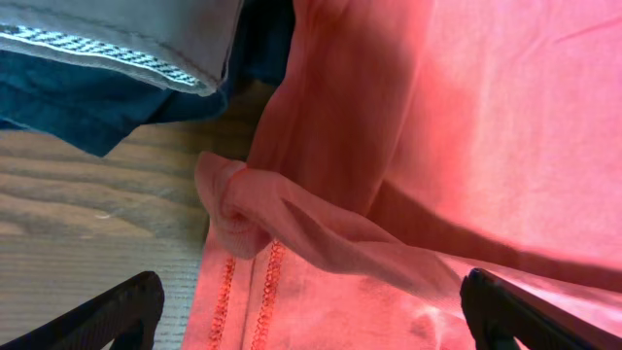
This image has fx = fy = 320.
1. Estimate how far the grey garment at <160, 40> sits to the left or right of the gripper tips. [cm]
left 2.9 centimeters
